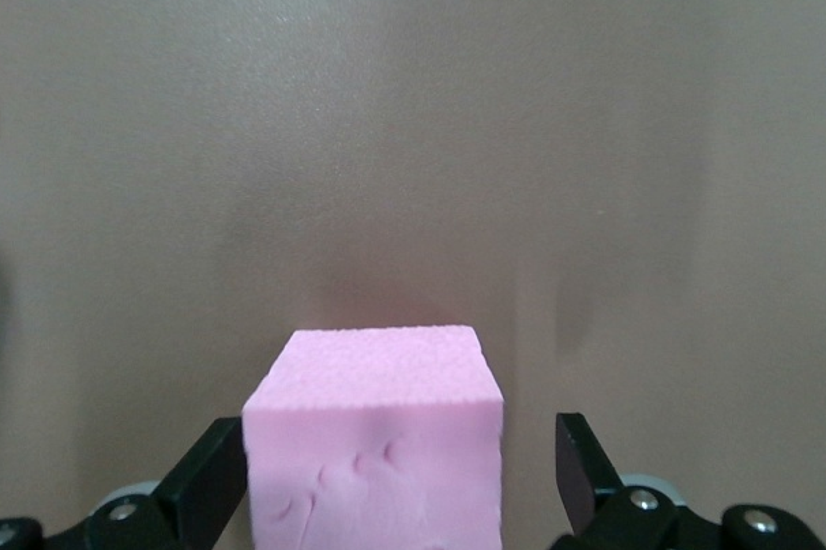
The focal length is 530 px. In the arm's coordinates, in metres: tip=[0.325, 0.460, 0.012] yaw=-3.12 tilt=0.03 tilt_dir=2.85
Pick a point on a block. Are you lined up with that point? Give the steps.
Block: pixel (374, 443)
Going straight down, the gripper lands at: (400, 424)
Offset right in the picture ≈ -0.005 m
Offset up in the picture ≈ 0.018 m, ignoring height (the point only appears below the landing spot because of the viewpoint)
Picture right, in the arm's axes = (cos(yaw), sin(yaw)) = (cos(-3.12), sin(-3.12)) = (-1.000, -0.022)
Picture up, in the arm's axes = (-sin(yaw), cos(yaw)) = (0.022, -1.000)
Move = offset right × picture right + offset up × picture up = -0.005 × (-1.000, -0.022) + 0.018 × (0.022, -1.000) = (0.005, -0.018) m
New position = tip + move = (0.325, 0.460) + (0.005, -0.018) = (0.330, 0.442) m
Length of the move = √(0.005² + (-0.018)²) = 0.019 m
Lined up (within 0.02 m)? 0.019 < 0.02, so yes
